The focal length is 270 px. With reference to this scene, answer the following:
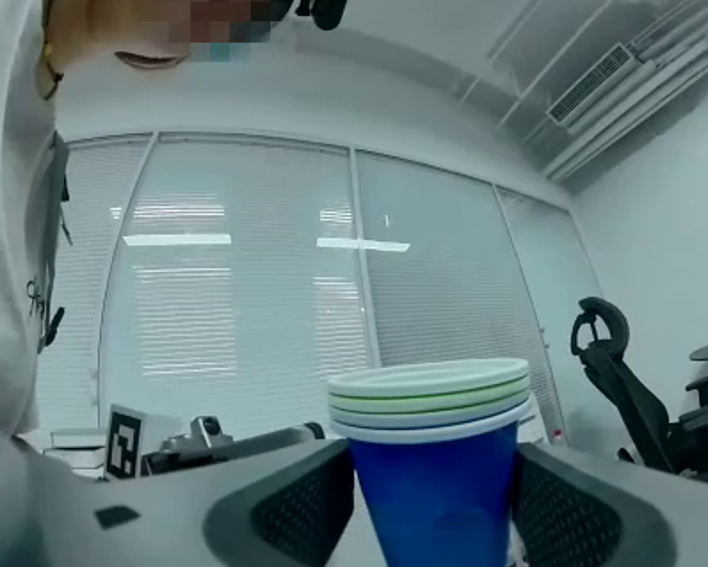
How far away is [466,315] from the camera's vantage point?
4.209ft

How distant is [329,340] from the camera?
43.39 inches

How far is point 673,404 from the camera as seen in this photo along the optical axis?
993 mm

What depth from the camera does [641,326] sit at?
139.1cm

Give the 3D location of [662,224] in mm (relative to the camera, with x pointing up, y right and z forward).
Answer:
(605, 2495, 1274)

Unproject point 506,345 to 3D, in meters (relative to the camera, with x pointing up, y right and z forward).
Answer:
(-0.336, 0.814, 1.259)

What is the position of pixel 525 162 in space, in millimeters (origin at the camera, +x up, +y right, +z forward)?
(1269, 1617, 2191)

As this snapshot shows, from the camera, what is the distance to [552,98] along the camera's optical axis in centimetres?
193.2

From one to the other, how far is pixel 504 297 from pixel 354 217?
3.168 ft

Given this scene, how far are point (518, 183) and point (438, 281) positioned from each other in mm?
1445

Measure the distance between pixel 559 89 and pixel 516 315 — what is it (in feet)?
7.907

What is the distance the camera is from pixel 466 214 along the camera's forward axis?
1.617 m

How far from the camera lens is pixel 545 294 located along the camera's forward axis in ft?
4.942

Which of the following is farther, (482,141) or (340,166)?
(482,141)

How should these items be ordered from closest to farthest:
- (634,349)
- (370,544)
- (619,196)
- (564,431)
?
(370,544) < (564,431) < (634,349) < (619,196)

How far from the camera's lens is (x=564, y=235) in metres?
1.906

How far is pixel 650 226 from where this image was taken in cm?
138.8

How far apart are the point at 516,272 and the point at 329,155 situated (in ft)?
4.496

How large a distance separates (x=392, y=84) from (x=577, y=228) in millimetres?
2222

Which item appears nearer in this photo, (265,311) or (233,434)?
(233,434)

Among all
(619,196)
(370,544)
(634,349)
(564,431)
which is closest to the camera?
(370,544)

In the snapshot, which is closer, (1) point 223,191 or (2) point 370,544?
(2) point 370,544

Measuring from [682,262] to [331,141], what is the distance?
277.1 cm
